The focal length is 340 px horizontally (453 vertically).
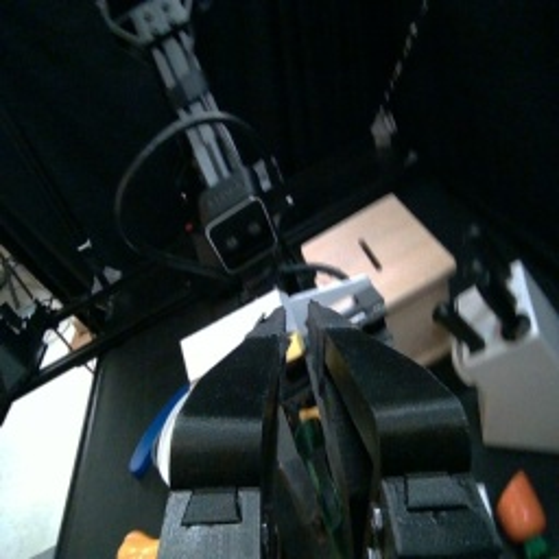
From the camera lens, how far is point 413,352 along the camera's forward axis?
44.4cm

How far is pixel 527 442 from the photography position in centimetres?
35.2

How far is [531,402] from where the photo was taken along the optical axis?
326 millimetres

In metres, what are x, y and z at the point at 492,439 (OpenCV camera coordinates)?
(0.229, 0.132, 0.368)

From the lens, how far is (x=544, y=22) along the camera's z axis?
40.8cm

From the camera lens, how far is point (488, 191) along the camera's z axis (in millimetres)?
587

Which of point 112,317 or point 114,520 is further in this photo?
point 112,317

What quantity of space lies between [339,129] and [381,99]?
0.106 meters

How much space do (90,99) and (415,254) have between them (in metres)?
0.690

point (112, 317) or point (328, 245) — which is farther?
point (112, 317)

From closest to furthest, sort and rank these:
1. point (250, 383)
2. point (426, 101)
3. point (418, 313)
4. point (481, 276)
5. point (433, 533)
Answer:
point (433, 533) → point (250, 383) → point (481, 276) → point (418, 313) → point (426, 101)

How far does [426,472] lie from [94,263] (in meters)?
0.922

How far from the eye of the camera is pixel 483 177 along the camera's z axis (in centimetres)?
58.7

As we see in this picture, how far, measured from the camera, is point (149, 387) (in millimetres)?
636

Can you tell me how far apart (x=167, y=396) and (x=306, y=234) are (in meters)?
0.369

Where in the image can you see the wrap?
[328, 300]

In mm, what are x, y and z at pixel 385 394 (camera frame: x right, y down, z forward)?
(24, 20, 80)

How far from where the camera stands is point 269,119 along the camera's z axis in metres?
0.786
